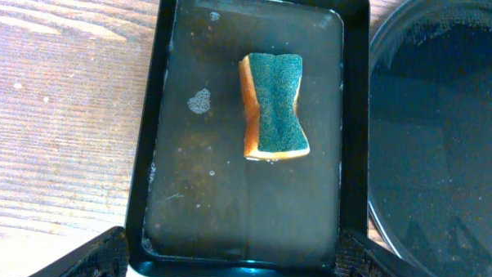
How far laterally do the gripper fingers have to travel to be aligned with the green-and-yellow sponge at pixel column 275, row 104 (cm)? Right: 3.7 cm
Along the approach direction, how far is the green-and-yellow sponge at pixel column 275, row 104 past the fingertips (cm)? 15.0 cm
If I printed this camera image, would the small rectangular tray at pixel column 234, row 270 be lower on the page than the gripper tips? Yes
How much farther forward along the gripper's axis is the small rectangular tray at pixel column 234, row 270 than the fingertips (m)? 0.084 m
